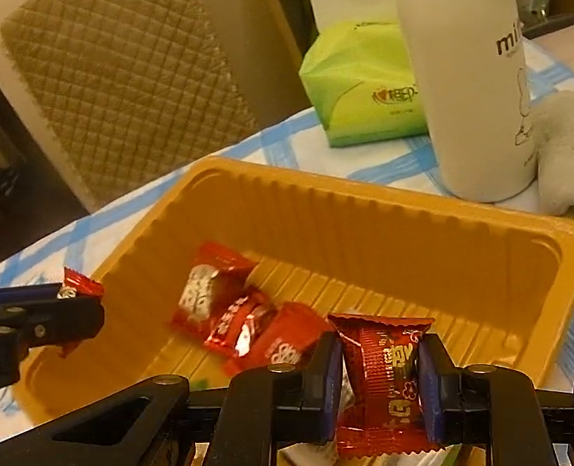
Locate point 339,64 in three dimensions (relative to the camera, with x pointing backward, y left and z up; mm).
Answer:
(-384, -38, 128)

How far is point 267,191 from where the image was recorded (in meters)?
0.33

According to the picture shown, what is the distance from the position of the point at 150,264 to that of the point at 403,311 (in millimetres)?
168

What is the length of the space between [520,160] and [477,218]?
0.317ft

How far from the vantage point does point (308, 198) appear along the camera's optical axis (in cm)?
30.1

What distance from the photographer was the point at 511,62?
0.25m

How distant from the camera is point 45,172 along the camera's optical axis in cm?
277.9

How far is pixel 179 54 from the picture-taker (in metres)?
1.01

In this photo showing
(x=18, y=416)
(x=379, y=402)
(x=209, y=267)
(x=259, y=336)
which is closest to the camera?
(x=379, y=402)

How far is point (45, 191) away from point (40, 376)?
2567 mm

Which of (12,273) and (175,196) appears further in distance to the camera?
(12,273)

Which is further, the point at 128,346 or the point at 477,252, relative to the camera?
the point at 128,346

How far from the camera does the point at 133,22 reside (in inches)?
37.98

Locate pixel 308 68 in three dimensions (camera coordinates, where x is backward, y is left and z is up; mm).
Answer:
(-395, -15, 128)

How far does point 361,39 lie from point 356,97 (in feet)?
0.15

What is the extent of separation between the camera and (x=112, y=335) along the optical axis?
12.89 inches

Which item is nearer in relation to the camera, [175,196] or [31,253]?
[175,196]

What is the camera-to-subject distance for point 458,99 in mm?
277

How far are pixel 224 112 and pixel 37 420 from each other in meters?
0.90

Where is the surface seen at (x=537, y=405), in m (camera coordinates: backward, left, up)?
(-0.075, -0.040, -0.029)

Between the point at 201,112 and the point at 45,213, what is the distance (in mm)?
1682

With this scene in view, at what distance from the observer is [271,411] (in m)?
0.08

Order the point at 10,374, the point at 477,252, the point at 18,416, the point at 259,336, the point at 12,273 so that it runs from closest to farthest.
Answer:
the point at 10,374
the point at 477,252
the point at 259,336
the point at 18,416
the point at 12,273
